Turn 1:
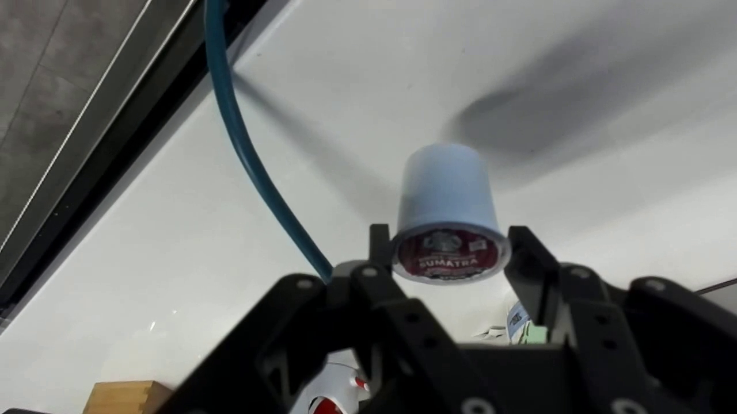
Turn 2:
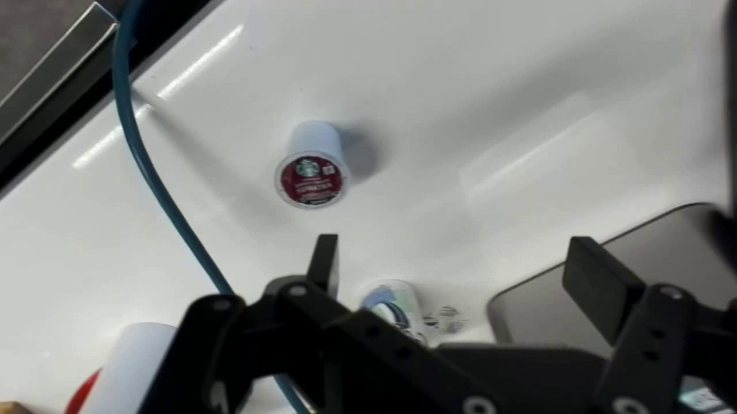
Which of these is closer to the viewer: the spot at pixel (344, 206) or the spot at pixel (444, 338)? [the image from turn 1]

the spot at pixel (444, 338)

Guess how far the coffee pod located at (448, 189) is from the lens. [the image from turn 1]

around 16.4 cm

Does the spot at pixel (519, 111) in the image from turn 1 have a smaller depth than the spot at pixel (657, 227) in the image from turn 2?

yep

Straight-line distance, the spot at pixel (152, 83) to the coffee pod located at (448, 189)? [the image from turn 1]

around 21.6 cm

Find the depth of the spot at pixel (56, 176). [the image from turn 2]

around 31.5 cm

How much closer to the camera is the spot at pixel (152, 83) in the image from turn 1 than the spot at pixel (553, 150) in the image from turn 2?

5.9 cm

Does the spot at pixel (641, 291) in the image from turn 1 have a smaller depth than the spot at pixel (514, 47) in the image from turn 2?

yep

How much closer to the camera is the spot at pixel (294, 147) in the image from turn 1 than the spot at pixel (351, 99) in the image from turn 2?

4.7 cm

